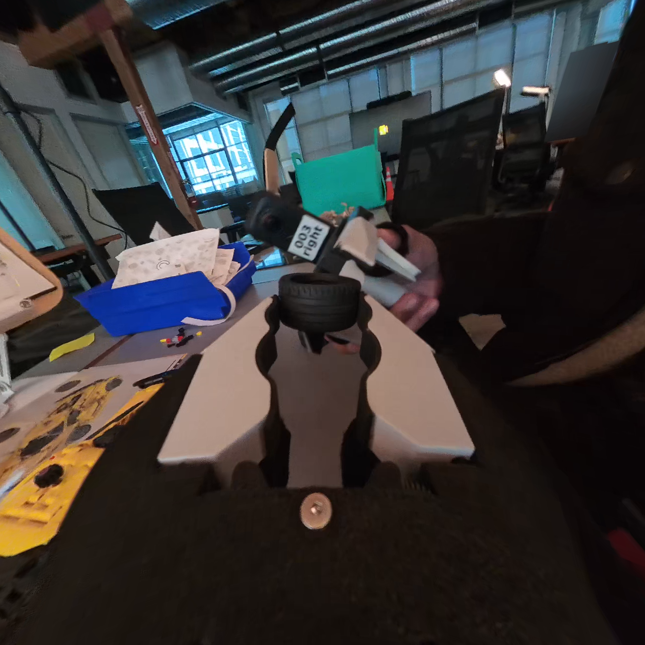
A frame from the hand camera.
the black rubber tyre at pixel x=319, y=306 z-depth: 0.126 m
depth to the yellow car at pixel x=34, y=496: 0.170 m
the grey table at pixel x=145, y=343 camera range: 0.514 m
